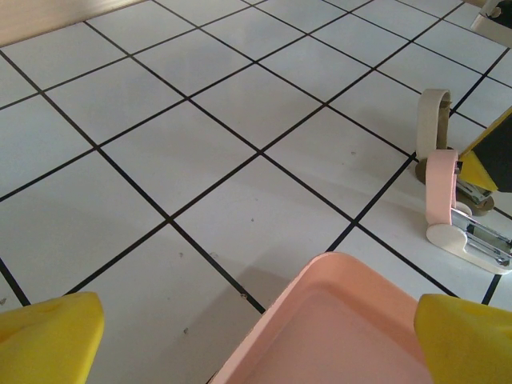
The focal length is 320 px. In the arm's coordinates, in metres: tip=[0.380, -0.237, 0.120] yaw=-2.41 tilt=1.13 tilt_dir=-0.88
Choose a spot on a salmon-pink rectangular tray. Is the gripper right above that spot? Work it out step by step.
Salmon-pink rectangular tray: at (335, 320)
Where the gripper would land: (244, 365)
Offset right in the image ≈ 0.059 m
Offset up in the image ≈ 0.029 m
Image right, in the arm's axes = (cos(yaw), sin(yaw)) = (cos(-2.41), sin(-2.41)) = (-0.744, -0.668)
Image up, in the arm's axes = (-sin(yaw), cos(yaw)) = (0.668, -0.744)
Move = offset right × image right + offset up × image up = 0.059 × (-0.744, -0.668) + 0.029 × (0.668, -0.744) = (-0.025, -0.061) m
Target = tip + move = (0.380, -0.237) + (-0.025, -0.061) = (0.355, -0.298) m
Distance to move = √((-0.025)² + (-0.061)²) = 0.066 m
Lined up (within 0.02 m)? 0.066 ≥ 0.02, so no
